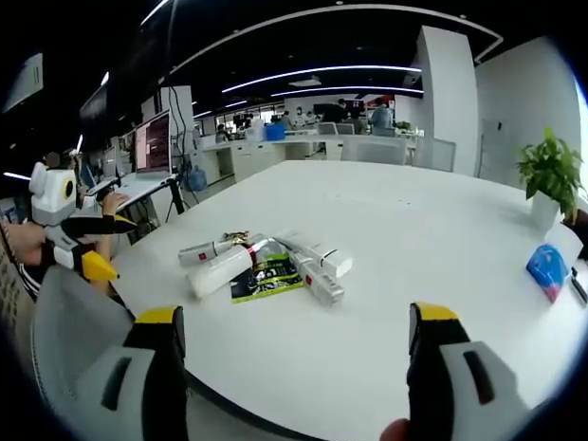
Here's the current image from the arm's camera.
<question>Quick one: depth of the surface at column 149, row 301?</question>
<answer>Close to 27.7 cm.</answer>
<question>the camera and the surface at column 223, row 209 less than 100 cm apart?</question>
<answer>yes</answer>
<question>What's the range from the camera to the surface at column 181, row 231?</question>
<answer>About 51.3 cm from the camera.</answer>
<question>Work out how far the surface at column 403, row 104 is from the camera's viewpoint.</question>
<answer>Roughly 453.1 cm from the viewpoint.</answer>
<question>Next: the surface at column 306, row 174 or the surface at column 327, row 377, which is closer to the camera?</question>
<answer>Looks like the surface at column 327, row 377.</answer>
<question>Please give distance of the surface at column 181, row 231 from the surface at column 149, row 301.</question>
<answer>Straight line: 26.9 cm.</answer>
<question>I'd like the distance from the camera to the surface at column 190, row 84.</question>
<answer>Approximately 375.3 cm.</answer>
